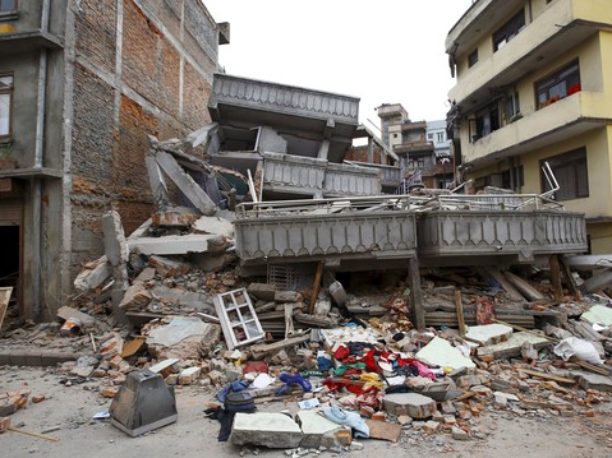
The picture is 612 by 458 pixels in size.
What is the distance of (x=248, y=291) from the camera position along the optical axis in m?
9.07

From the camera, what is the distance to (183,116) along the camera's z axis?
59.1 feet

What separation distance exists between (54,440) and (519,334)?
799cm

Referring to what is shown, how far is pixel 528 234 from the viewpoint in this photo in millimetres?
8885

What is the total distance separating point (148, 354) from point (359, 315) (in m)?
4.30

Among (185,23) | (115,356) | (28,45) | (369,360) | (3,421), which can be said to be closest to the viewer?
(3,421)

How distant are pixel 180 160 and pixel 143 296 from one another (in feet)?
17.5

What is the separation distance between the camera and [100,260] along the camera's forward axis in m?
10.8

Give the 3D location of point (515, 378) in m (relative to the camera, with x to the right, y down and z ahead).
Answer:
(3.47, 2.47, 6.35)

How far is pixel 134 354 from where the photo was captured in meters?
7.90

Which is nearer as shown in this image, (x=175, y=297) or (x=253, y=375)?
(x=253, y=375)

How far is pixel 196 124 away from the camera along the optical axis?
19349mm

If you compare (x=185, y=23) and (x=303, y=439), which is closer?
(x=303, y=439)

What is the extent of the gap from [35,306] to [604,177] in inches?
669

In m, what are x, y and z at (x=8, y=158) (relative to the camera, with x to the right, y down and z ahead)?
(-7.65, -1.82, 11.07)

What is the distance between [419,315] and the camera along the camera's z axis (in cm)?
844

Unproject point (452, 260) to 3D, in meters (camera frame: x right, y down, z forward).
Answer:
(3.51, 0.76, 9.26)

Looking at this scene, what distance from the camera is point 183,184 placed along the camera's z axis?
1227 cm

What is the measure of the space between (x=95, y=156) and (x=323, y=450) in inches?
434

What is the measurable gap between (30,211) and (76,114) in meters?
2.86

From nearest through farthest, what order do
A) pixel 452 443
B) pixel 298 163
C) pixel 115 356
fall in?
pixel 452 443
pixel 115 356
pixel 298 163

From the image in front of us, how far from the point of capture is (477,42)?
18376mm
